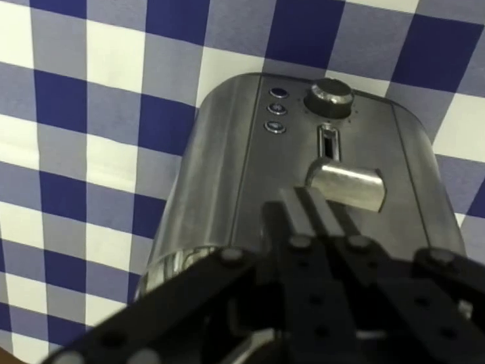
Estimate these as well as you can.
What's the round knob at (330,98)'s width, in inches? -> about 1.0 in
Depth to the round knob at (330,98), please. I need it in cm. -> about 26.2 cm
